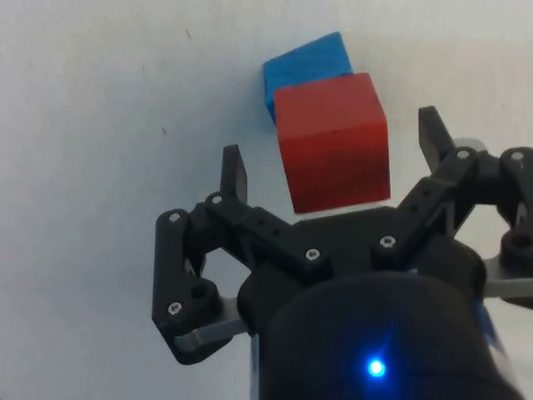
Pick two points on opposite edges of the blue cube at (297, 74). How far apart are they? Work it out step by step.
Physical size: about 5.2 cm
Edges: (264, 96), (344, 45)
Apparent size = sqrt((344 - 264)^2 + (96 - 45)^2) = 95 px
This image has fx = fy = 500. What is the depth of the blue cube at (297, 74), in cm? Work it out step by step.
Distance = focal length * physical size / apparent size = 500 * 5.2 / 95 = 27.4 cm
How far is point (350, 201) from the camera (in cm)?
25.0
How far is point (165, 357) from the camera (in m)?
0.510
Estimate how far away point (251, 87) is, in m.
0.317
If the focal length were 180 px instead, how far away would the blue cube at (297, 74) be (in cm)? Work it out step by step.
Distance = focal length * physical size / apparent size = 180 * 5.2 / 95 = 9.9 cm
